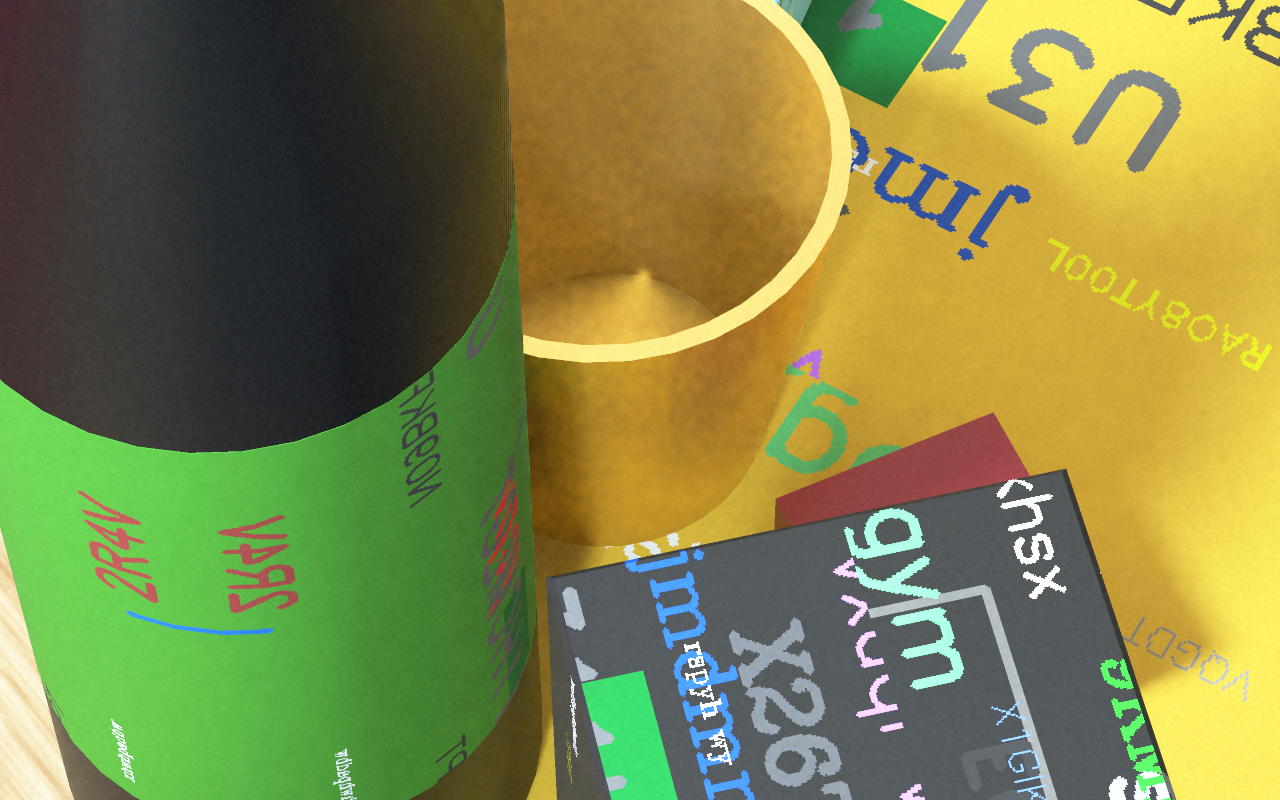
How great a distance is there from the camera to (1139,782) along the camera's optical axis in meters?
0.469

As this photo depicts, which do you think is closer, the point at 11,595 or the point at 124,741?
the point at 124,741

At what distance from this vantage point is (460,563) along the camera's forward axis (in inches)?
23.56

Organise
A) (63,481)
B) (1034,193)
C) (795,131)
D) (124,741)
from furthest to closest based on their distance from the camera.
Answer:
(1034,193)
(795,131)
(124,741)
(63,481)

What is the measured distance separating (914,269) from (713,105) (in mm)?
61

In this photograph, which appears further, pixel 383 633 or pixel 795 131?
pixel 795 131

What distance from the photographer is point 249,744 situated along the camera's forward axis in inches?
24.20

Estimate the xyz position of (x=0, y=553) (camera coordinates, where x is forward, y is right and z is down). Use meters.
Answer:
(0.710, -0.104, 0.025)

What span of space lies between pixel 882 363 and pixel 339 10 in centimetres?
24.3

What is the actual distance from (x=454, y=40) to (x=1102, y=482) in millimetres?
227

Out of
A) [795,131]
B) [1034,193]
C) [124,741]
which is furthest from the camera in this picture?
[1034,193]

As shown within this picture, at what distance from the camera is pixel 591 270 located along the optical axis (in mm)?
734

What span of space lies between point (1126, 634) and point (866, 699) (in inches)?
9.25

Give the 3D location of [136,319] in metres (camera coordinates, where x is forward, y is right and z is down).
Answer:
(0.520, -0.060, -0.010)

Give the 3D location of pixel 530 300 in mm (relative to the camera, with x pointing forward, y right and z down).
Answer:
(732, -18, -17)

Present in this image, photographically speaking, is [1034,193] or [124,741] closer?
[124,741]

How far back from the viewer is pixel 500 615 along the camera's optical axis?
2.052ft

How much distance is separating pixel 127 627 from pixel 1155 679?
0.186 meters

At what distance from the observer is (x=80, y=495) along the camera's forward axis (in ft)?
1.850

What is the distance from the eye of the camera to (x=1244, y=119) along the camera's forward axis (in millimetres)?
755

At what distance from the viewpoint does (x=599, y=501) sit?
2.274 ft

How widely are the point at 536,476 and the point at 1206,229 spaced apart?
13.2 centimetres

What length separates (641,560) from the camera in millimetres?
483
